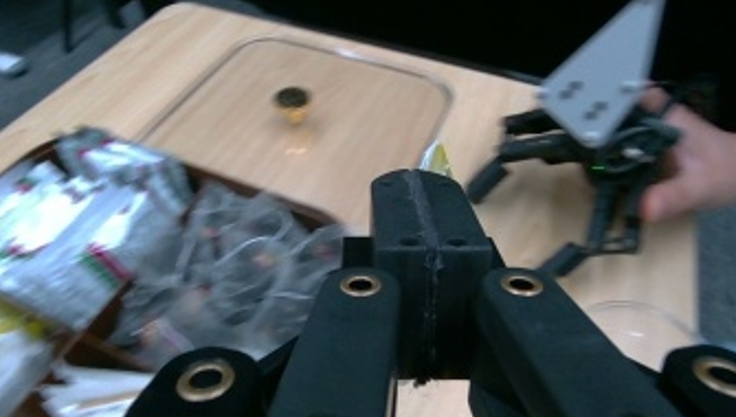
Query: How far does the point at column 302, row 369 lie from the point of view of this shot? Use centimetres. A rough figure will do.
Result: 6 cm
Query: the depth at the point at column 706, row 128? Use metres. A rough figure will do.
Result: 0.31 m
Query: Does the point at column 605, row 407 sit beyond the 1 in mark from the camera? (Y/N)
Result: Y
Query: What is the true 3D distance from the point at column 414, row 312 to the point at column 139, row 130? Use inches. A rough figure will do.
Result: 17 in
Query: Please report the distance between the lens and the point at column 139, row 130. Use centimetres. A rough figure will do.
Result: 45 cm
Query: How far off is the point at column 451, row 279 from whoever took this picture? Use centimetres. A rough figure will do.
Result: 9 cm
